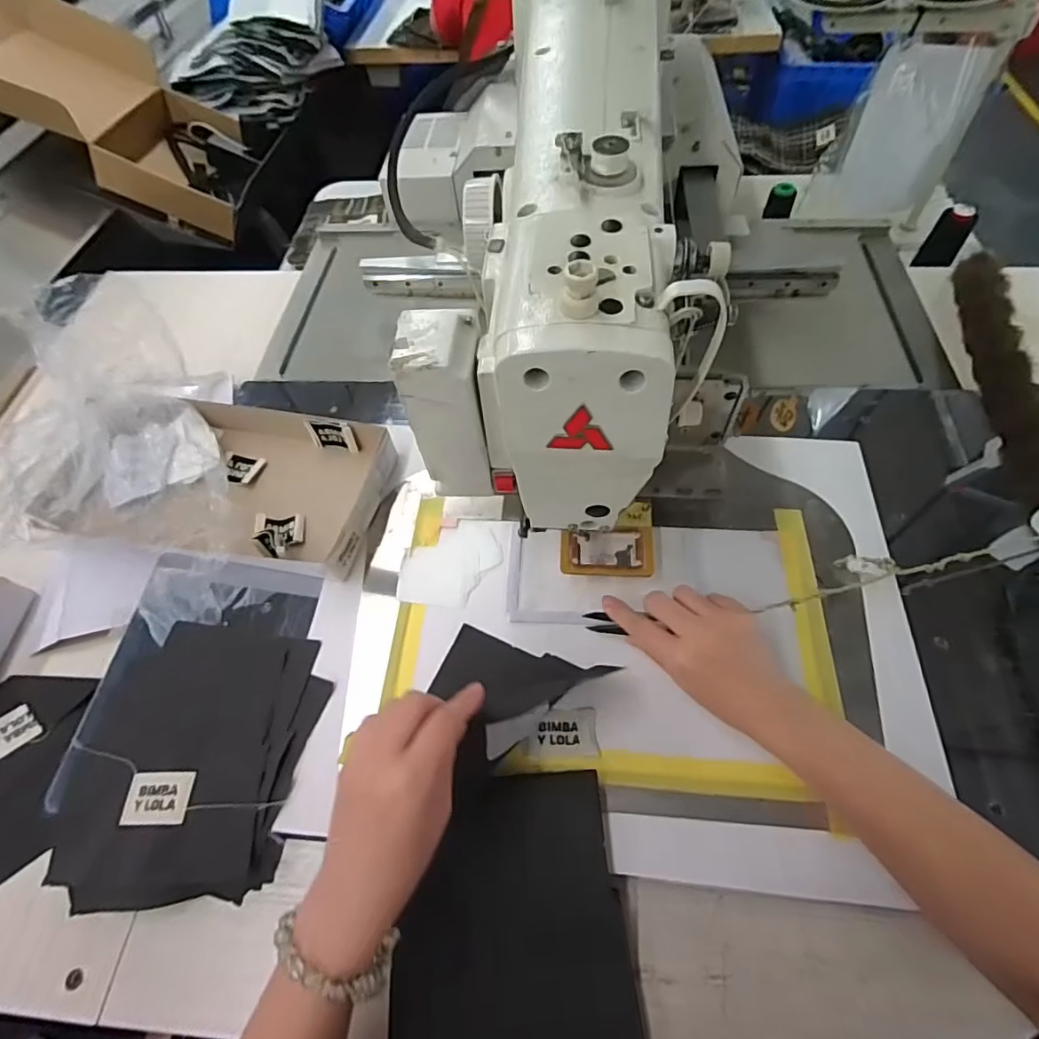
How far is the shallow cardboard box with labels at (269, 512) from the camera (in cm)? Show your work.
Opposite edges: (96, 521), (356, 560)
Actual size ≈ 26.0 cm
Size in pixels = √((356 - 96)² + (560 - 521)²) = 263 px
Focal length ≈ 540 px
Depth = focal length × actual size / size in pixels = 540 × 26.0 / 263 = 53.4 cm
